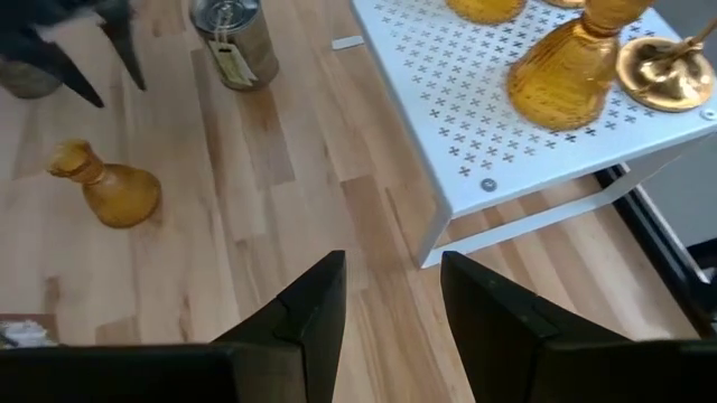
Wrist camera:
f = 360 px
Tell me how far into the scene the surface at (525, 25) sits, measured from the camera. Report lengths in centimeters. The depth is 28.9 cm.
Q: distance between the surface at (606, 45) and the surface at (403, 254) (centimeters)? Around 24.0 cm, point to point.
Which object, the surface at (366, 271) or the surface at (606, 45), has more distance to the camera? The surface at (366, 271).
Is it the surface at (372, 31) or the surface at (197, 318) that's closer to the camera? The surface at (372, 31), I think.
the depth at the surface at (458, 383) (centimeters)? I'd estimate 32.6 cm.
distance from camera to the surface at (403, 254) (centimeters)? Looks like 37.3 cm.
